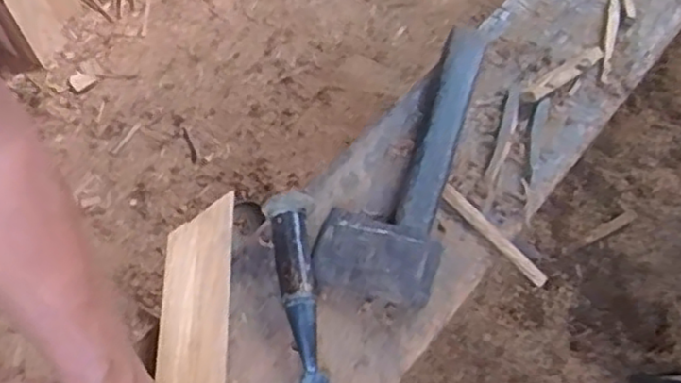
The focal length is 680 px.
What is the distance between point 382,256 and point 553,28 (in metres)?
0.39

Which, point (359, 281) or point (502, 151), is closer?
point (359, 281)

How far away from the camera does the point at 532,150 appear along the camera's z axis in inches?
29.33

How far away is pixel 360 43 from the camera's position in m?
1.64

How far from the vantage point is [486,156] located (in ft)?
2.42

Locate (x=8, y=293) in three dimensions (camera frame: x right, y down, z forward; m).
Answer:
(-0.213, 0.066, 0.418)

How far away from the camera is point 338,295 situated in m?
0.63

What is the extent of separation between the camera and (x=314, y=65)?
1571mm

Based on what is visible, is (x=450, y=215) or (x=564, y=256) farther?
(x=564, y=256)

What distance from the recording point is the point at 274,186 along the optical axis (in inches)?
54.47

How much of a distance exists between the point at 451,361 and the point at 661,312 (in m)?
0.34

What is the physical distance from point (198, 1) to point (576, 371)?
1093 mm

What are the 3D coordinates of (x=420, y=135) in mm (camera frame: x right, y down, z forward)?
(80, -60, 728)

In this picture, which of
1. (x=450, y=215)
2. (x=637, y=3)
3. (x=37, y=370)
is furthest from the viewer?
(x=37, y=370)

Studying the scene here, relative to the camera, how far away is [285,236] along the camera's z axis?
616 millimetres

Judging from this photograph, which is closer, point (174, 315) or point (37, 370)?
point (174, 315)

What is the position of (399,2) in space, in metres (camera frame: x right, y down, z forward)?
(0.146, -0.498, 1.807)

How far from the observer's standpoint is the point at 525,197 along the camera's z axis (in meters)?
0.72

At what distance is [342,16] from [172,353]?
4.163ft

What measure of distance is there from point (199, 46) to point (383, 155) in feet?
3.02

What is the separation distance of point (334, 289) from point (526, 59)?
372 millimetres

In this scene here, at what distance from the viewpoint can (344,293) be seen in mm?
631

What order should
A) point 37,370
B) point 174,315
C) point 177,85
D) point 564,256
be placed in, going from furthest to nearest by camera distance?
1. point 177,85
2. point 564,256
3. point 37,370
4. point 174,315
